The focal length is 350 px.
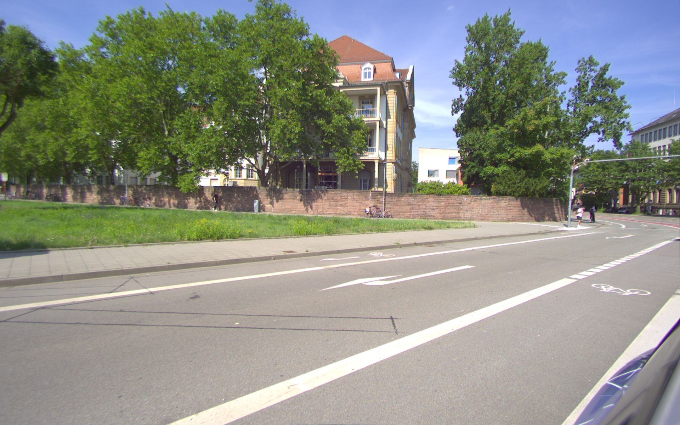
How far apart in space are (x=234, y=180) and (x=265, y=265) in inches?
2512

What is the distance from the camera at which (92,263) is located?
7.73 meters

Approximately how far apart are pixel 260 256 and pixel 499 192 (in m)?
36.5

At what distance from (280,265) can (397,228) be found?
1014cm

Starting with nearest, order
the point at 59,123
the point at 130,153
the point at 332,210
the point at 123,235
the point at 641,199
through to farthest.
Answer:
the point at 123,235 < the point at 332,210 < the point at 130,153 < the point at 59,123 < the point at 641,199

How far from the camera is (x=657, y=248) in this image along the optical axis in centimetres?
1367

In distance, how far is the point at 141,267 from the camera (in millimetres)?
7622

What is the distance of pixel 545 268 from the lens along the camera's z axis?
8.76 meters

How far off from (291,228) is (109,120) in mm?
32674

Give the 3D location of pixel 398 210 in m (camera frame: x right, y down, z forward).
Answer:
(5.52, 0.16, 30.70)

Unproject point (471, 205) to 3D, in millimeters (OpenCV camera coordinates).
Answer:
(12098, -227, 31252)

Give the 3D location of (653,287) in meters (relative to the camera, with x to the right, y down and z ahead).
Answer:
(6.21, 1.48, 6.86)

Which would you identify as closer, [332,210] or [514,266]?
[514,266]

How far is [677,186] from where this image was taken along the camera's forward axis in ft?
237

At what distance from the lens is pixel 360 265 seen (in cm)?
890

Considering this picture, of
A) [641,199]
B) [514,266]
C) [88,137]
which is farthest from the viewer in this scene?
[641,199]

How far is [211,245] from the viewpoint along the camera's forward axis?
1078cm

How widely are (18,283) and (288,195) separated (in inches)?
1037

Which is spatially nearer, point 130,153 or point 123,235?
point 123,235

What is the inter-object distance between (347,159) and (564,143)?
22688 millimetres

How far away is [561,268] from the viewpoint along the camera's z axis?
876 cm

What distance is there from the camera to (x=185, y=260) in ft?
27.6
